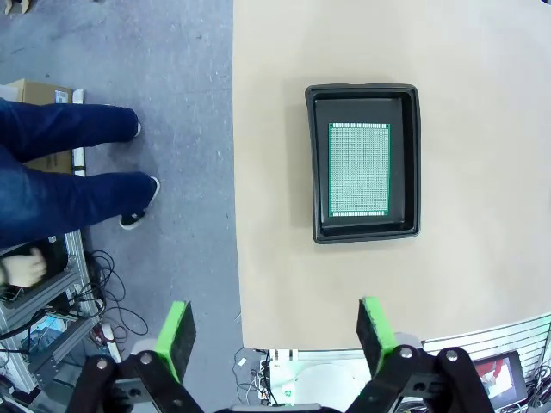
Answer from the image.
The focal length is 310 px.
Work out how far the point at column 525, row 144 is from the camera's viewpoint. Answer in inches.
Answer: 14.2in
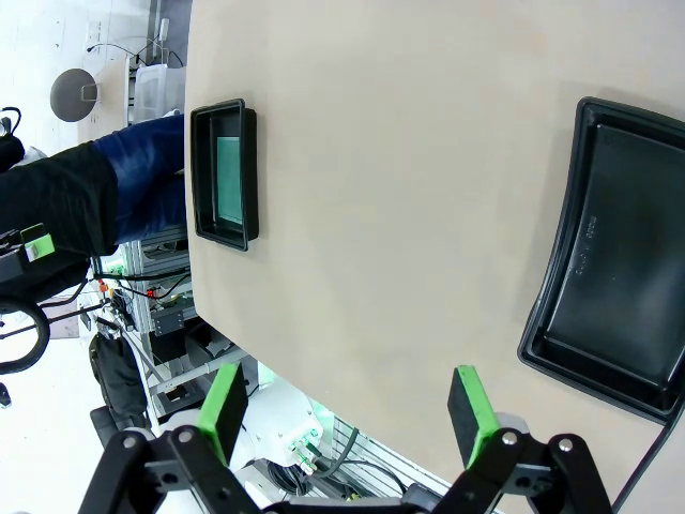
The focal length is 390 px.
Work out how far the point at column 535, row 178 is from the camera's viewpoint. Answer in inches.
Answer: 9.9in
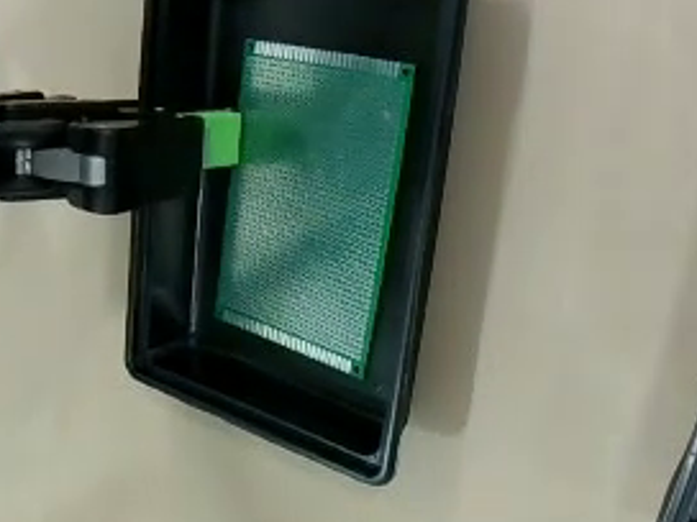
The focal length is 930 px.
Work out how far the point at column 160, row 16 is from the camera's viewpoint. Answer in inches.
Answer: 13.8in
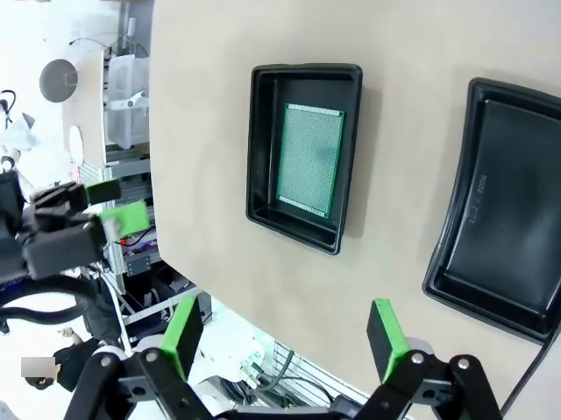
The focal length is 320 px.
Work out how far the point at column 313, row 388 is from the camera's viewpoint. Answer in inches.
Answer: 25.8in
